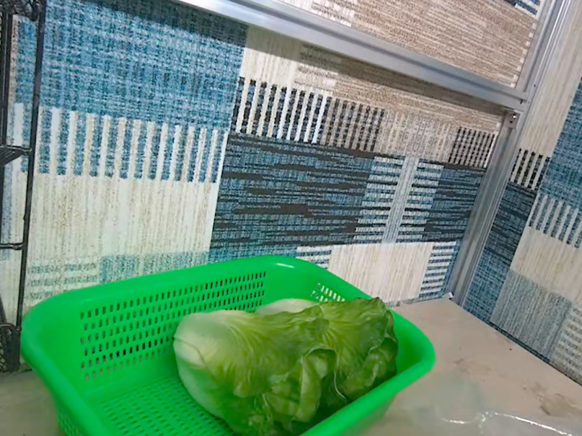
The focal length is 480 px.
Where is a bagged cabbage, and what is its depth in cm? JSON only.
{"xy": [278, 365], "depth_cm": 43.5}
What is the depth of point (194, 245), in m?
0.58
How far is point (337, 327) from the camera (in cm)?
51.7
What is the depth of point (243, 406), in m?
0.44
